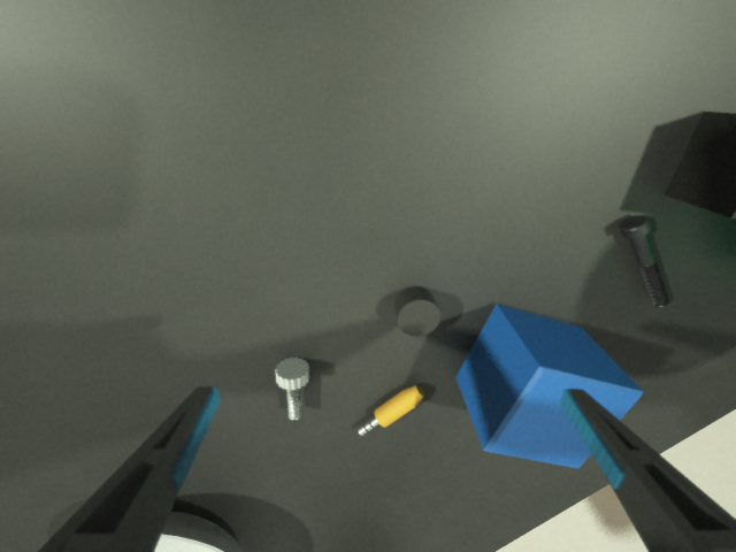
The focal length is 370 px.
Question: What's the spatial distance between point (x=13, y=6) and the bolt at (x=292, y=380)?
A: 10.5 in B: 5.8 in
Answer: B

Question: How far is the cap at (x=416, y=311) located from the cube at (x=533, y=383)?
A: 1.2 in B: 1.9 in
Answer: B

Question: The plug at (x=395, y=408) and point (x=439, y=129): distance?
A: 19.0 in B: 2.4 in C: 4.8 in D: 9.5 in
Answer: C

